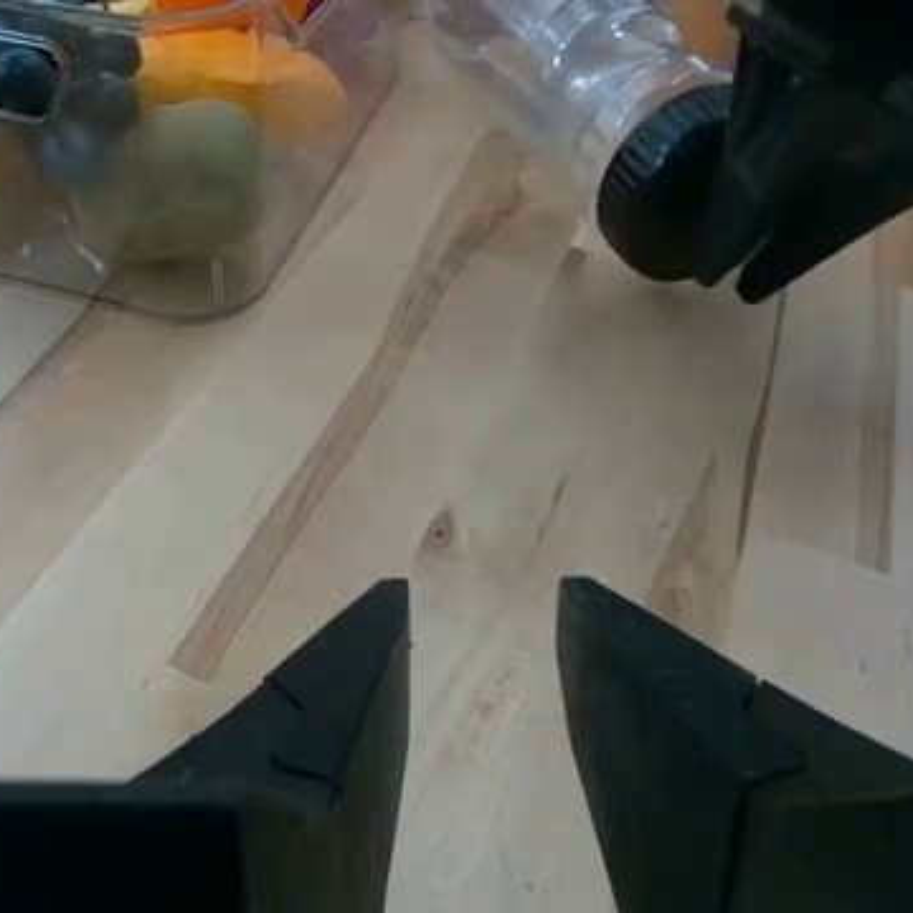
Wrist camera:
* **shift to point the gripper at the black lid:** right 69 mm; up 57 mm
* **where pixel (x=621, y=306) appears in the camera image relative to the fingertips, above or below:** above
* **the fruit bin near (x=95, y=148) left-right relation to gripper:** left
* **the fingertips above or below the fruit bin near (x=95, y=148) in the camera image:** below
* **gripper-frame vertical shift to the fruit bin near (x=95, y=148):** up 61 mm
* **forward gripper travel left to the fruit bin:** 166 mm
